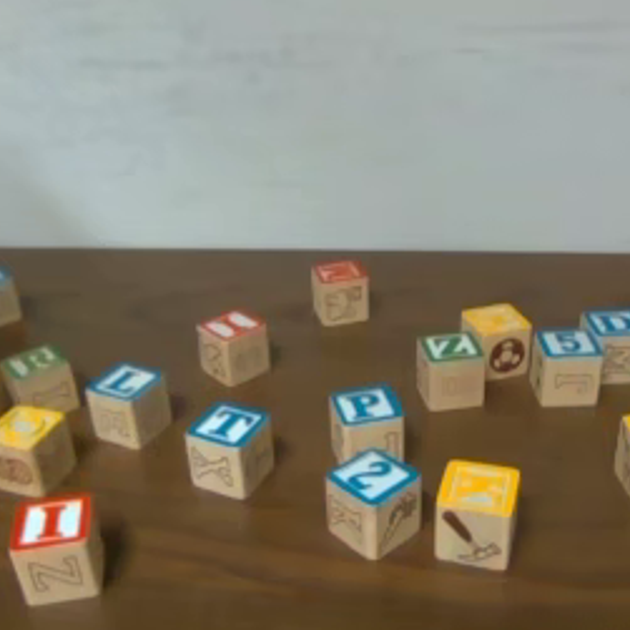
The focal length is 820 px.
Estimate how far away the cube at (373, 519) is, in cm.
34.2
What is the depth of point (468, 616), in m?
0.313
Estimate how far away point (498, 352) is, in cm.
43.9
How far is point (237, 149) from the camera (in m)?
0.600
